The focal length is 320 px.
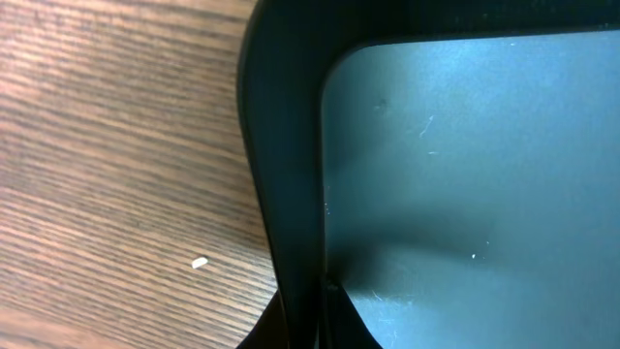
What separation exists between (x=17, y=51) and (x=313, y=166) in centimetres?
10.4

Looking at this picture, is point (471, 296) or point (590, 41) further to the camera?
point (471, 296)

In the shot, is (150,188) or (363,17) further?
(150,188)

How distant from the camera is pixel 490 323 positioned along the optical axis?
3.82 inches

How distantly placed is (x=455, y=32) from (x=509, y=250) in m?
0.062

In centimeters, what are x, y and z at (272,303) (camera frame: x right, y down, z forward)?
(-0.9, 2.9, 7.1)

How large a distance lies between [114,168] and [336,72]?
81 mm

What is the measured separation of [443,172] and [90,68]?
0.112 meters

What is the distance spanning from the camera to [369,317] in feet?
0.339

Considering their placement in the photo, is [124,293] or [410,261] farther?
[124,293]

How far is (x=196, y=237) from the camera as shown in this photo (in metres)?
0.108

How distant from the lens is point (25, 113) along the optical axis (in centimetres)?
10.7

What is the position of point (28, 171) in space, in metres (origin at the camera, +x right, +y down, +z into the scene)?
(-0.103, -0.002, 0.114)

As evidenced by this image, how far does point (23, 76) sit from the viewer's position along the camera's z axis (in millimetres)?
104

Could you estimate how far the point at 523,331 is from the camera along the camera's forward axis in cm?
9.6

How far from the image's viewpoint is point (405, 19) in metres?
0.078

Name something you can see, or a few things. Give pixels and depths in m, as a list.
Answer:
- single rice grain (200, 262): 0.111 m

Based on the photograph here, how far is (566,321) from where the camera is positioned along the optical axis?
0.305 feet
